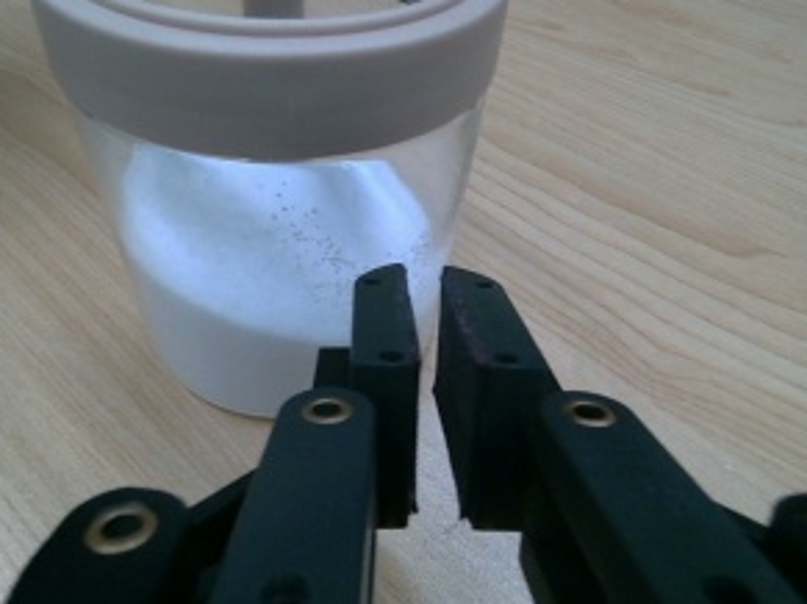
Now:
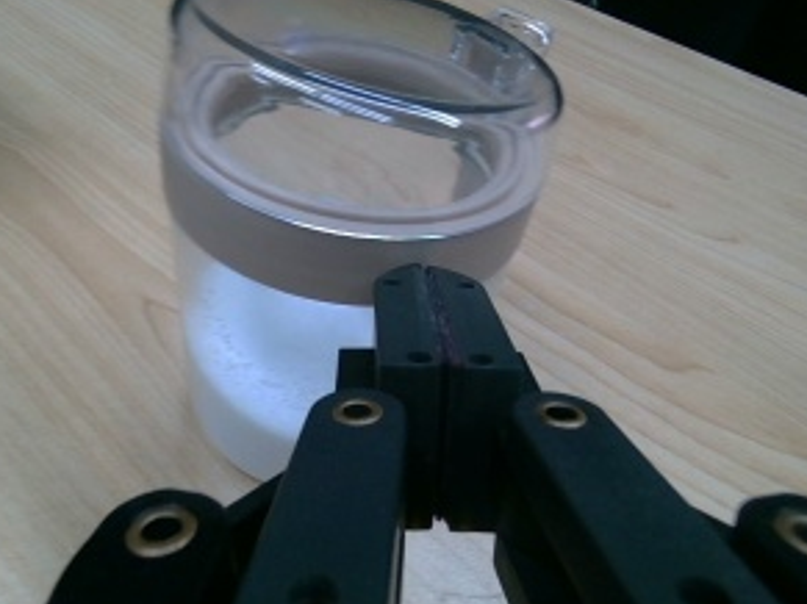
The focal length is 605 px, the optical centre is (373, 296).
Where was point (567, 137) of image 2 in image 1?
[604, 31]
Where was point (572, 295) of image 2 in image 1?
[620, 185]
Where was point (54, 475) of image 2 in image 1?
[72, 378]
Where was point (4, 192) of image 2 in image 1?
[13, 115]
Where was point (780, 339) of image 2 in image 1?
out of view
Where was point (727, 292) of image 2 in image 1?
[796, 175]
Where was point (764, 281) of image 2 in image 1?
out of view
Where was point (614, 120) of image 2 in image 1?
[657, 13]
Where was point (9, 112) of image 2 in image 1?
[16, 41]
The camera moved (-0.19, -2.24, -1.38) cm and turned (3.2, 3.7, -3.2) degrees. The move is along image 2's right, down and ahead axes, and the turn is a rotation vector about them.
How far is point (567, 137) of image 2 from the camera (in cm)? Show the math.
In image 1: (604, 31)
Lens distortion: small
Without the rotation = (604, 31) rotated by (-3.2, -3.7, 3.2) degrees = (569, 87)
Parallax in y = 87 − 137 = -50 px
Pixels from centre = 87 − 296 = -209 px
Depth = (focal length × move down − pixels from centre × move ahead) / parallax = (605 × (-2.24) − (-209) × (-1.38)) / (-50) = (-1355.2 − 288.42) / (-50) = -1643.62 / (-50) = 32.9 cm
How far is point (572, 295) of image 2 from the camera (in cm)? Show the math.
In image 1: (620, 185)
Lens distortion: small
Without the rotation = (620, 185) rotated by (-3.2, -3.7, 3.2) degrees = (578, 234)
Parallax in y = 234 − 295 = -61 px
Pixels from centre = 234 − 296 = -62 px
Depth = (focal length × move down − pixels from centre × move ahead) / parallax = (605 × (-2.24) − (-62) × (-1.38)) / (-61) = (-1355.2 − 85.56) / (-61) = -1440.76 / (-61) = 23.6 cm
